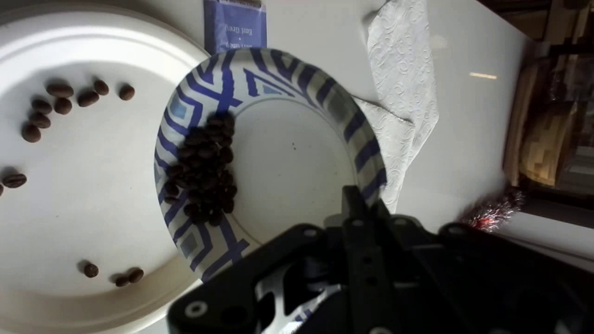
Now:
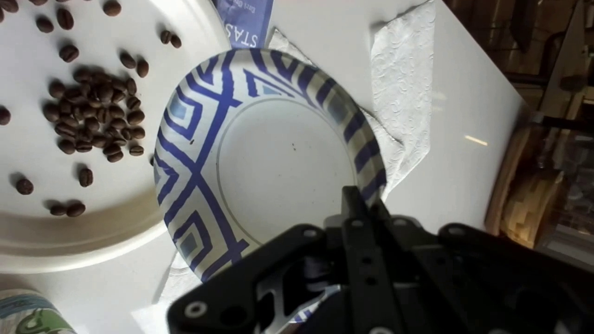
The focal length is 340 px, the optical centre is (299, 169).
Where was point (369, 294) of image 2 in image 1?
on the gripper
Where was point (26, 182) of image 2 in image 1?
[92, 266]
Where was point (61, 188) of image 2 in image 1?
[119, 261]
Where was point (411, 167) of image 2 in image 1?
[423, 140]
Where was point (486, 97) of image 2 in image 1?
[487, 47]
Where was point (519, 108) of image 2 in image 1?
[524, 44]
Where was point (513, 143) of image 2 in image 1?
[521, 82]
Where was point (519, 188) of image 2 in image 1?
[534, 128]
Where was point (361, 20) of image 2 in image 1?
[353, 15]
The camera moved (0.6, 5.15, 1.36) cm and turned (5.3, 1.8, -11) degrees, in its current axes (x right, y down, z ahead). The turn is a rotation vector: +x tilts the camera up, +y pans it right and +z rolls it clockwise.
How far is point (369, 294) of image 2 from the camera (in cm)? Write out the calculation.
In image 1: it moves with the camera, so can't triangulate
Estimated depth ≈ 8.3 cm
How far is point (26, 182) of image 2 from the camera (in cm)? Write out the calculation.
In image 1: (92, 266)
Lens distortion: small
Corrected for the turn = (92, 266) rotated by (-5.3, -1.8, 11) degrees = (53, 258)
Disparity in y = 258 - 182 = 76 px
Pixels from centre = 258 - 169 = 89 px
Depth = (focal length * move down - pixels from centre * move ahead) / disparity = (340 * 5.15 - 89 * 1.36) / 76 = (1751 - 121.04) / 76 = 1629.96 / 76 = 21.4 cm
